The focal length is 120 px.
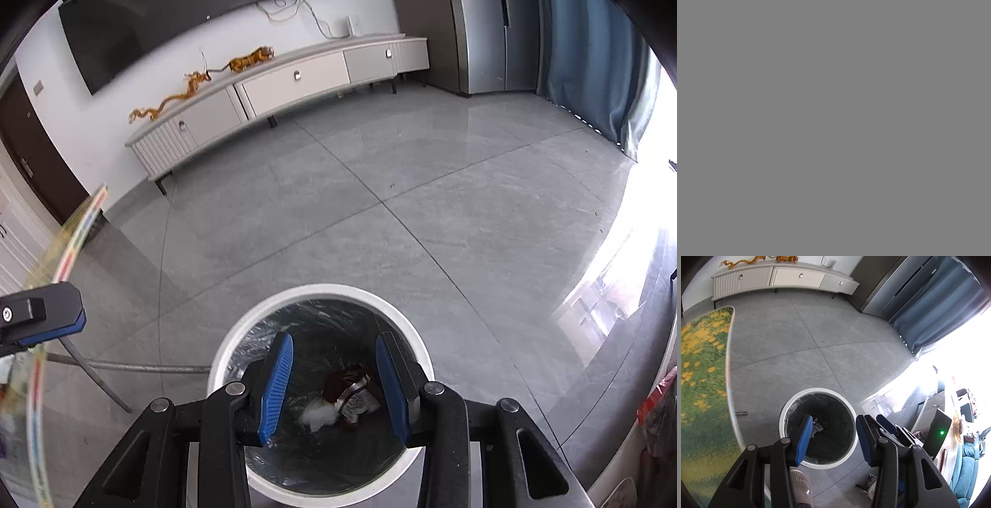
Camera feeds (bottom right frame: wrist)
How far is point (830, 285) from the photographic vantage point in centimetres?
109.5

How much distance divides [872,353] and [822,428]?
0.885 meters

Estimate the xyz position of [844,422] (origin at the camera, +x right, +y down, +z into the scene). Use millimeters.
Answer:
(38, 128, 416)

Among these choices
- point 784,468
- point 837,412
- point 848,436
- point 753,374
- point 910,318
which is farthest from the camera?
point 910,318

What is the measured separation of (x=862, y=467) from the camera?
57.9 centimetres

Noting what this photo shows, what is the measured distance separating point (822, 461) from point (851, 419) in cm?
16.9

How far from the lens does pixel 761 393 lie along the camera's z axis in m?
0.522

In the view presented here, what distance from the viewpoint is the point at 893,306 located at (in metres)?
1.508

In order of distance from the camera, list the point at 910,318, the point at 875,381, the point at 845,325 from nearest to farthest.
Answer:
the point at 875,381, the point at 845,325, the point at 910,318

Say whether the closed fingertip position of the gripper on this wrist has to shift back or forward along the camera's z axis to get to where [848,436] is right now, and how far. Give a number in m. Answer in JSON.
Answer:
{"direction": "forward", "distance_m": 0.253}

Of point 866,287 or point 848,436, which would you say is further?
point 866,287

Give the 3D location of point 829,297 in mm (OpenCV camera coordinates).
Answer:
(-72, -1256, 1335)

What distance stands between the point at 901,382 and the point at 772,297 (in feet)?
5.576

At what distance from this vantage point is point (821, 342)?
854mm

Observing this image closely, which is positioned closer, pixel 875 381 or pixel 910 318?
pixel 875 381

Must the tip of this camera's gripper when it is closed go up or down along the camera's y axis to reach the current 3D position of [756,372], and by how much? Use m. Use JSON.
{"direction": "up", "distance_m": 0.112}

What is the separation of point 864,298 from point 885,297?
12.77 inches

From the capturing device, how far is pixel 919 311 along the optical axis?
1.309m

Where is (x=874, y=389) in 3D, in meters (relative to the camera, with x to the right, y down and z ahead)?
(0.314, 0.024, 0.890)

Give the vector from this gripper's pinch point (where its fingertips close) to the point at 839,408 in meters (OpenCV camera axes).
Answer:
(0.017, 0.041, 0.287)

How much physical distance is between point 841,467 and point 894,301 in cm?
220.2

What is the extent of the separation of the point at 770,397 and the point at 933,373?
3.011 metres

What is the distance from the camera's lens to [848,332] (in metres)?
1.083

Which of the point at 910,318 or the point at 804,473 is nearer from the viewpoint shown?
the point at 804,473

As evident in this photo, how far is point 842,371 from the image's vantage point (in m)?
0.820

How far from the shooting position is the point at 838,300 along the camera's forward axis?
139.4 centimetres

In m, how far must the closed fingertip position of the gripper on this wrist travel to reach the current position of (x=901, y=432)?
0.166
